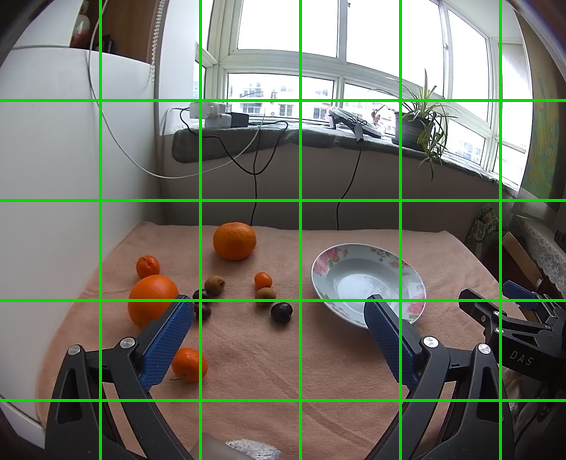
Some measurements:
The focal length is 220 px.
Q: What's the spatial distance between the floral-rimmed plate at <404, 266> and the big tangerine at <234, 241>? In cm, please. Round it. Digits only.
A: 28
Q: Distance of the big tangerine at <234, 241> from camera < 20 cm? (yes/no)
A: No
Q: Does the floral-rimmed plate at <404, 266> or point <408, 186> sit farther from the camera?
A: point <408, 186>
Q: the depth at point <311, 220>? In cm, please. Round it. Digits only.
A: 59
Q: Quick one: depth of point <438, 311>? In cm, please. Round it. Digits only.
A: 26
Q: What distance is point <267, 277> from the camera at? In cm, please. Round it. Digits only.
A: 30
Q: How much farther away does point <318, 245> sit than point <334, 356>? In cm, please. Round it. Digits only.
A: 19
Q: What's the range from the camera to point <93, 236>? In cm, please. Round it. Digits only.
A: 27
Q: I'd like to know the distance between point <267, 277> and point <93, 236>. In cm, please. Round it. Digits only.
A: 31
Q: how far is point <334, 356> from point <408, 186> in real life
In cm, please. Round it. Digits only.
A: 56
